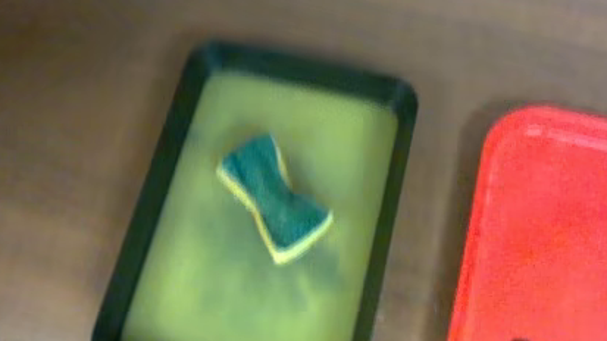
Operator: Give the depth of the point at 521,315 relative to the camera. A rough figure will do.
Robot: 0.36 m
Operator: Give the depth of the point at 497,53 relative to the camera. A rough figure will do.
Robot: 0.44 m
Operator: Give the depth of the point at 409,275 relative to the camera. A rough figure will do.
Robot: 0.37 m
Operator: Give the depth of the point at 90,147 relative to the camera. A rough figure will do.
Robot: 0.40 m
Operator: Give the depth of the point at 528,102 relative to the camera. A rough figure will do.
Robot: 0.42 m
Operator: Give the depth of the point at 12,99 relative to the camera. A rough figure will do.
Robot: 0.42 m
